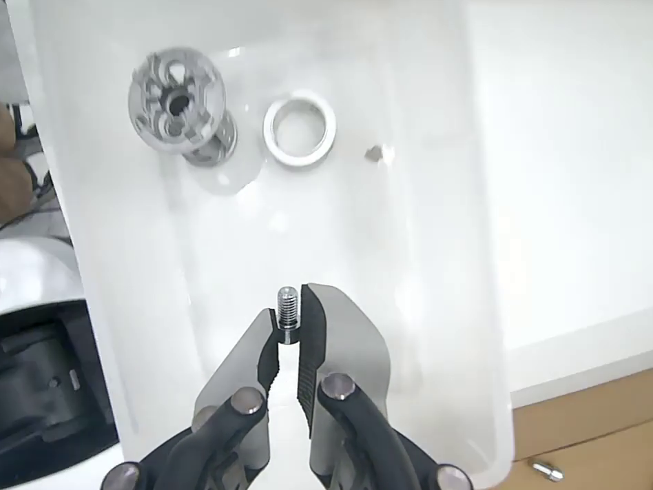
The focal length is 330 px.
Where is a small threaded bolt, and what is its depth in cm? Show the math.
Position in the image: (288, 298)
Endpoints: (287, 286), (288, 343)
Size in pixels = √((288 − 287)² + (343 − 286)²) = 57 px
Physical size ≈ 2.0 cm
Depth = focal length × physical size / size in pixels = 330 × 2.0 / 57 = 11.6 cm
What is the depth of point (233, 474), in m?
0.079
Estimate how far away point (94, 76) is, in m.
0.200
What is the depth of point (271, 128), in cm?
22.6
